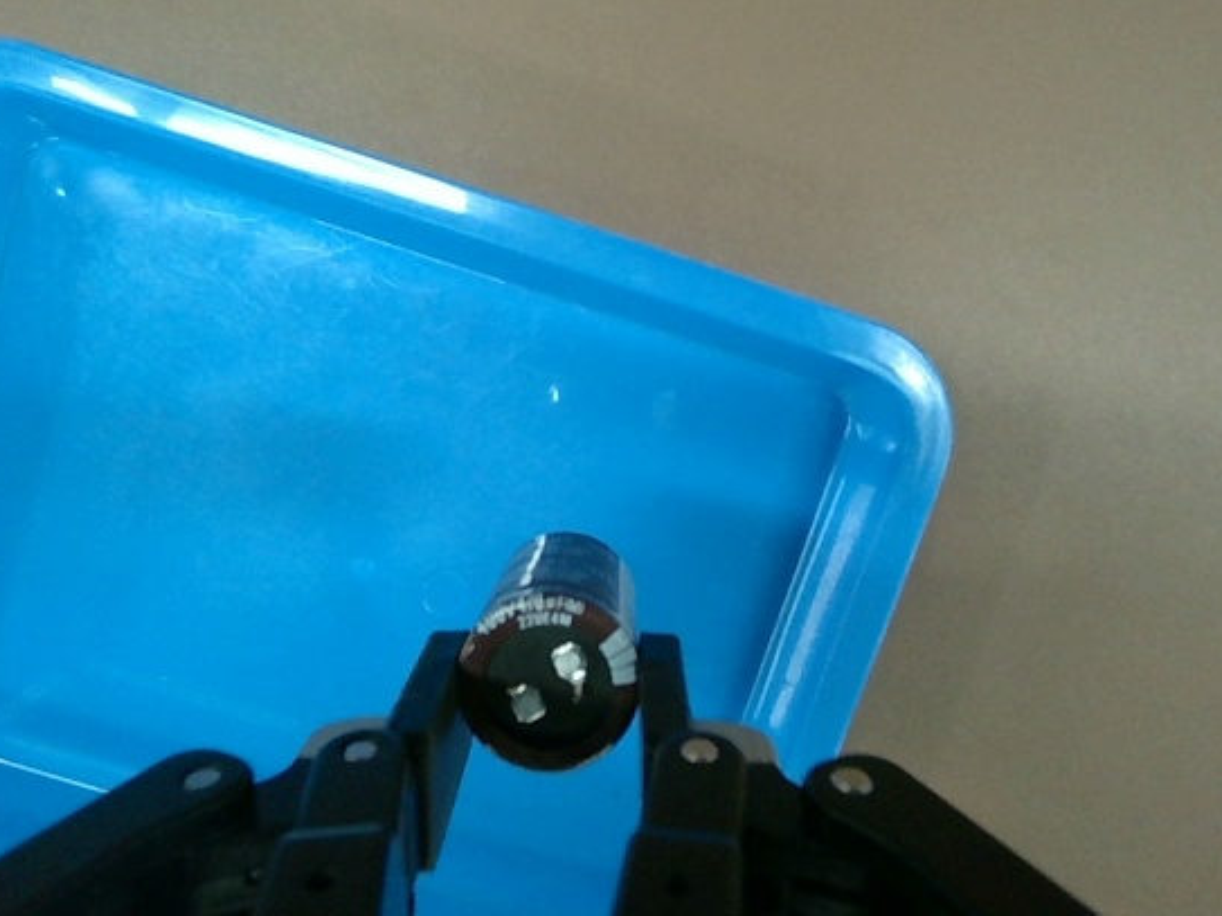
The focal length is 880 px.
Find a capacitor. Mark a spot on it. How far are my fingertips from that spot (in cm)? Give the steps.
Where the fingertips would meet: pixel (551, 715), depth ≈ 16.4 cm
Capacitor: pixel (550, 651), depth ≈ 14.0 cm
Ahead = object depth − fingertip depth = 14.0 − 16.4 = -2.4 cm
Right of the fingertips ≈ 0.1 cm
Down from the fingertips ≈ -1.9 cm
Straight-line distance = √(ahead² + right² + down²) = √((-2.4)² + 0.1² + (-1.9)²) = 3.1 cm
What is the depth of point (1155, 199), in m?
0.294
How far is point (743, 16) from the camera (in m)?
0.283
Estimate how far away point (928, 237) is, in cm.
29.3
